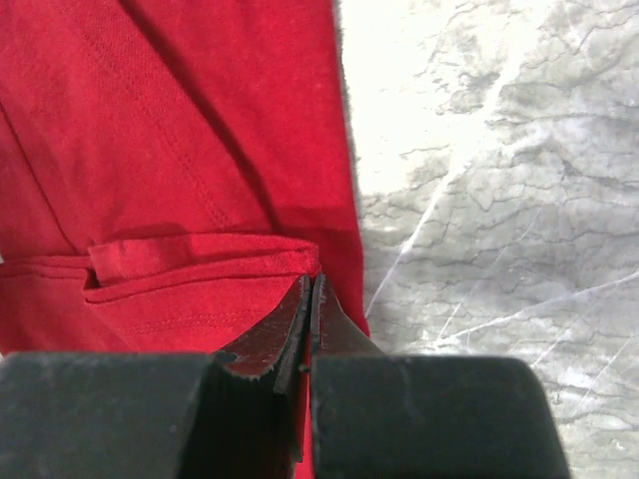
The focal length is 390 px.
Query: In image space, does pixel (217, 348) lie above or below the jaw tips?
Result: below
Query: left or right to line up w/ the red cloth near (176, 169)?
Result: left
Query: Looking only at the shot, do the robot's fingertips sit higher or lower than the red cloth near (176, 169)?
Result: lower
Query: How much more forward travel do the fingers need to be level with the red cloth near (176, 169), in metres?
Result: 0.056 metres
